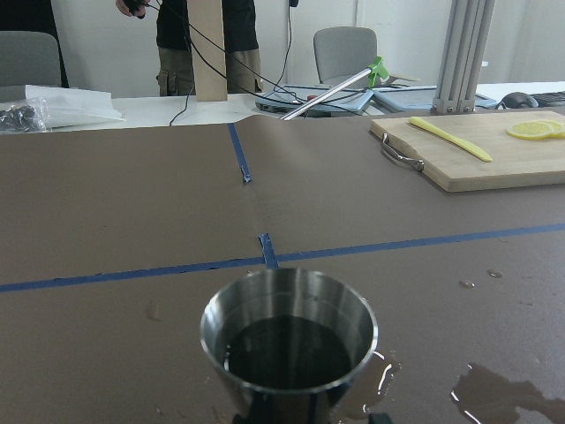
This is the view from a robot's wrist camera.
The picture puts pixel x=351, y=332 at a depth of 127 mm.
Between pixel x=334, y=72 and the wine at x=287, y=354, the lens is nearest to the wine at x=287, y=354.
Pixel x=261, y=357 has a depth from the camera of 136 mm.
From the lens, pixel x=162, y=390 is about 230 mm away.
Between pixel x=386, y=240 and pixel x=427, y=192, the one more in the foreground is pixel x=386, y=240.
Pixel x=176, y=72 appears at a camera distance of 1481 mm.
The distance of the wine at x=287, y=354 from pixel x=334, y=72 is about 2213 mm.
